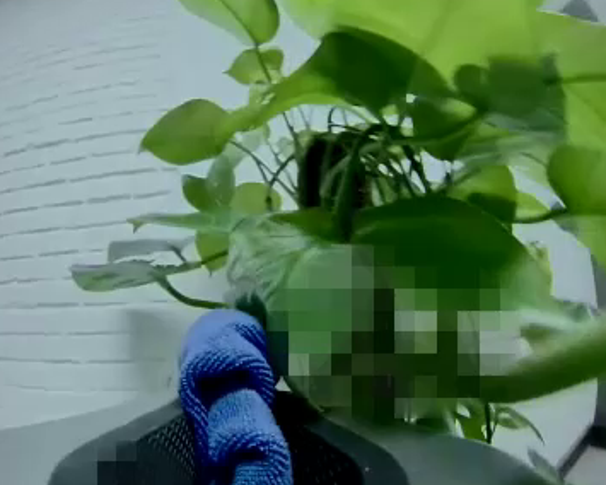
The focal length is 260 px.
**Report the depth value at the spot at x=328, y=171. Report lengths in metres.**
0.292 metres

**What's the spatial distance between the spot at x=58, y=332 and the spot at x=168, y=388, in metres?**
0.304 metres

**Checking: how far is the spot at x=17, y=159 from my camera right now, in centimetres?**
45.5 centimetres

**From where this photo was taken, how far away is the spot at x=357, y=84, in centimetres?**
14.5 centimetres

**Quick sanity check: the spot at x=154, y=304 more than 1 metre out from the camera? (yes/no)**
No

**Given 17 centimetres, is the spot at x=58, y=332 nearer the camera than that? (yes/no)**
No

